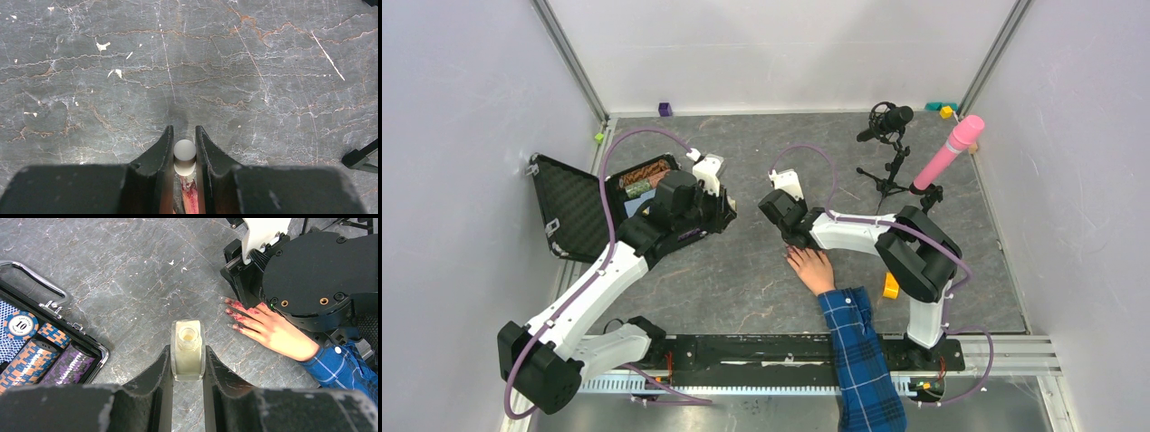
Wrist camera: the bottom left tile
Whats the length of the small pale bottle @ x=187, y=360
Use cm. Lengthwise, the small pale bottle @ x=187, y=360 comes in at around 4 cm.
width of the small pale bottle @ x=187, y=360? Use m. The real-world width of the small pale bottle @ x=187, y=360 is close to 0.02 m.
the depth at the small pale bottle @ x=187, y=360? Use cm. The small pale bottle @ x=187, y=360 is at a depth of 12 cm.
